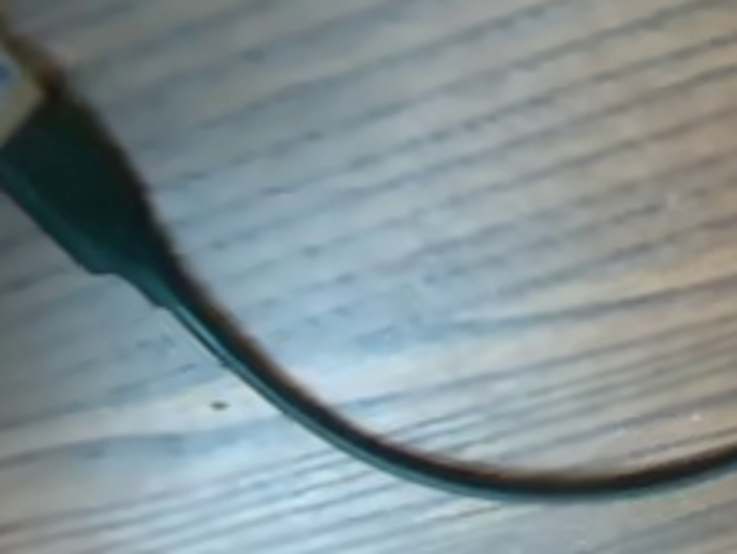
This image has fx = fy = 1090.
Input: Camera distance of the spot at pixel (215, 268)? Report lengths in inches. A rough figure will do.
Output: 7in.
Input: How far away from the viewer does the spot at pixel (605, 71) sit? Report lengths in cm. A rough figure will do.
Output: 18cm.
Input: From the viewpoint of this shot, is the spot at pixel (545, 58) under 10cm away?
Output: No.
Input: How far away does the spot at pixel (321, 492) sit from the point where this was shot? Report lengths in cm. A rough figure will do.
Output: 21cm.
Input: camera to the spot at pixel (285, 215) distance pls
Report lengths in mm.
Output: 178mm.
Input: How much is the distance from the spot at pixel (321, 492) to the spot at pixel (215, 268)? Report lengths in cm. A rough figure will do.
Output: 6cm.
